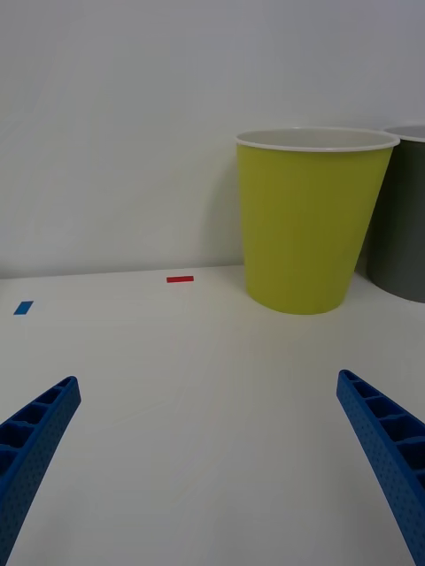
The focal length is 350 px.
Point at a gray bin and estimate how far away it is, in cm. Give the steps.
Position in the image: (396, 256)
Opposite edges: (395, 127), (395, 294)
Span in pixels = 294 - 127 = 167 px
Physical span ~ 26.6 cm
Distance = focal length * physical span / span in pixels = 350 * 26.6 / 167 = 55.7 cm
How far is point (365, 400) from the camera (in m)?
0.14
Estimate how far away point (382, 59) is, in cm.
51.8
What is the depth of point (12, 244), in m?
0.59
